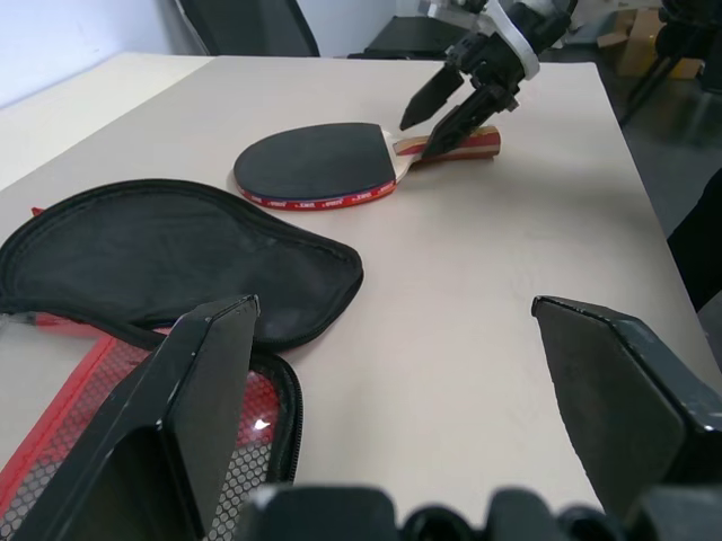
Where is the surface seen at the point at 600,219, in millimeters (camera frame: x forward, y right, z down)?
(337, 183, -41)

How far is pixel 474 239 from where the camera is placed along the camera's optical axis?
12.88 inches

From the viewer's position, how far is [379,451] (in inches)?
8.24

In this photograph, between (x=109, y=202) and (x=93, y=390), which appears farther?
(x=109, y=202)

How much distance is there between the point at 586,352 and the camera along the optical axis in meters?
0.08

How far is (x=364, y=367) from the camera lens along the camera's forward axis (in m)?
0.25

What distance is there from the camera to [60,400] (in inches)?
8.36

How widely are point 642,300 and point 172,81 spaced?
2.207 feet

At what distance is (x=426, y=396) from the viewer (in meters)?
0.23

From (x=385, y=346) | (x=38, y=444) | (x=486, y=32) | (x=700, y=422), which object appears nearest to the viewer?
(x=700, y=422)

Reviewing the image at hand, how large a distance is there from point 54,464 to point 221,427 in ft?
0.54

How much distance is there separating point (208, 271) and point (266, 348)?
94mm

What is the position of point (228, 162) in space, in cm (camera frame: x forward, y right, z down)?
(44.0, -13.2, -10.9)

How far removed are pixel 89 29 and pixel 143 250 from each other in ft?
2.06

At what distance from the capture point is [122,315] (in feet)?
0.87

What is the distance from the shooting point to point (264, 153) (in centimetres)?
43.2

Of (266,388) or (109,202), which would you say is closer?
(266,388)

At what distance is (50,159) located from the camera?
47.5cm

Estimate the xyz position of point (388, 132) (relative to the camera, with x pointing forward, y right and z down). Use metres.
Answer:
(0.448, 0.027, -0.142)

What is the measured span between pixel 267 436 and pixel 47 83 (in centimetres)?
73.7

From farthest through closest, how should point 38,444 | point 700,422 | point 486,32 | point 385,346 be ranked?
point 486,32 → point 385,346 → point 38,444 → point 700,422

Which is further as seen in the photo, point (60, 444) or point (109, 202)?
point (109, 202)

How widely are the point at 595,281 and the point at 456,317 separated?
0.323ft
